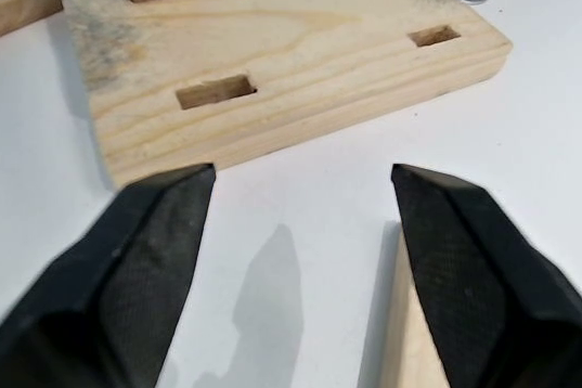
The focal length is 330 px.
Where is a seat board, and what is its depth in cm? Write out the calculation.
Pixel: (288, 39)
Edge pixels: (85, 84), (482, 16)
Apparent span = sqrt((482 - 85)^2 + (84 - 16)^2) = 403 px
True span ≈ 23.6 cm
Distance = focal length * true span / apparent span = 330 * 23.6 / 403 = 19.3 cm
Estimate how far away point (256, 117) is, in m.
0.14
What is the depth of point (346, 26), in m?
0.19
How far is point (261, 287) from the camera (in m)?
0.13
